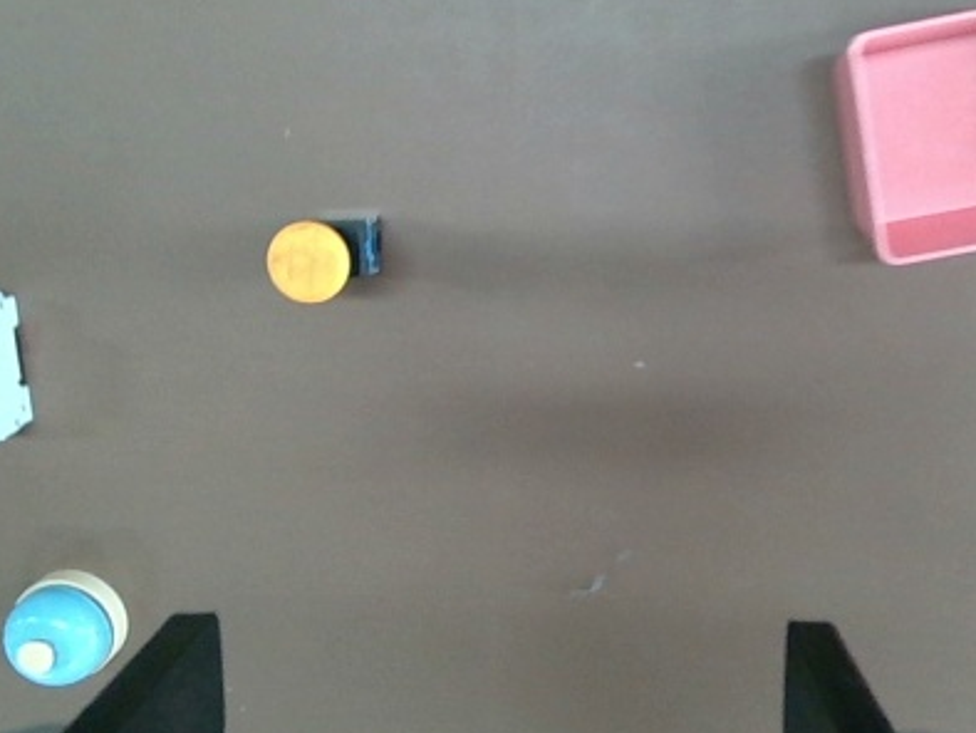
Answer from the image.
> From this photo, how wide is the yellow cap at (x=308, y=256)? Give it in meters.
0.039 m
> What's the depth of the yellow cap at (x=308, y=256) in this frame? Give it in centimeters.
45.1 cm
